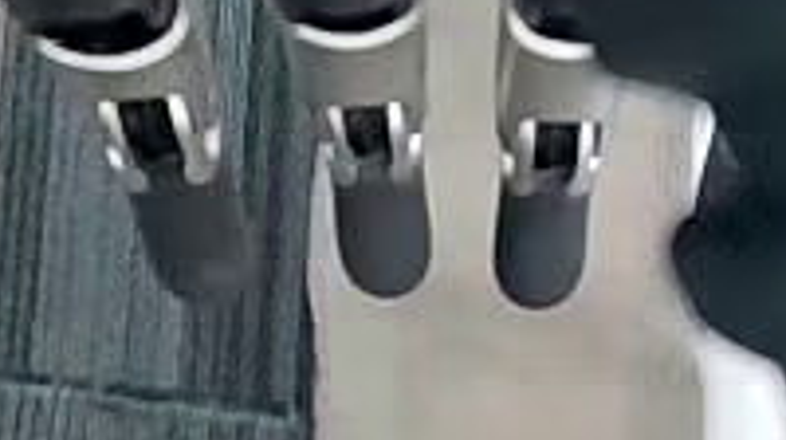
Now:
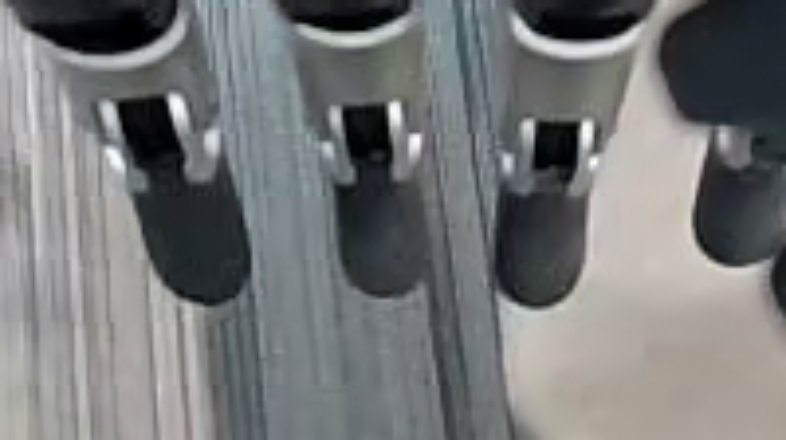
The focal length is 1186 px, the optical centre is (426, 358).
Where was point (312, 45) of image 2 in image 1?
on the gripper
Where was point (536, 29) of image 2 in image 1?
on the gripper
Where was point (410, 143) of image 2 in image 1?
on the gripper
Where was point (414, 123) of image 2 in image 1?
on the gripper
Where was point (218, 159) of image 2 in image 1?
on the gripper
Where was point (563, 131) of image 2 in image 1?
on the gripper
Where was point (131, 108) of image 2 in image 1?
on the gripper
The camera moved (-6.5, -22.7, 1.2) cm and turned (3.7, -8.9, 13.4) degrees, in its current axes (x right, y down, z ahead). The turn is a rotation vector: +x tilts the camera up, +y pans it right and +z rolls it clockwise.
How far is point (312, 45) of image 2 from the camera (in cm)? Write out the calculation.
In image 1: it moves with the camera, so can't triangulate
Estimated depth ≈ 15.7 cm
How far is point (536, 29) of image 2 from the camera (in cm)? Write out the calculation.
In image 1: it moves with the camera, so can't triangulate
Estimated depth ≈ 14.7 cm
